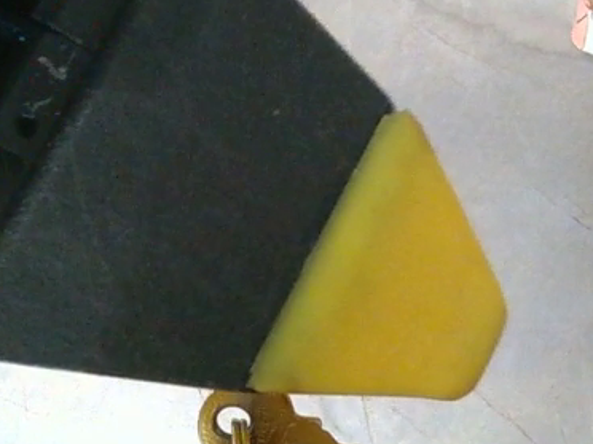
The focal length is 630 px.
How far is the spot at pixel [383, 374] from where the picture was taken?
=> Depth: 7.5 cm.
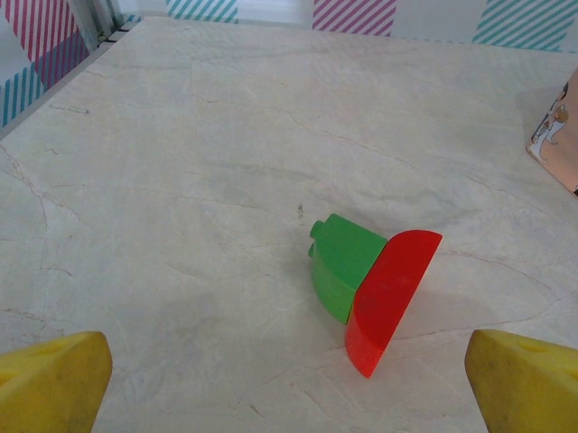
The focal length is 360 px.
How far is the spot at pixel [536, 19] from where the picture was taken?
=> Depth: 35.4 cm.
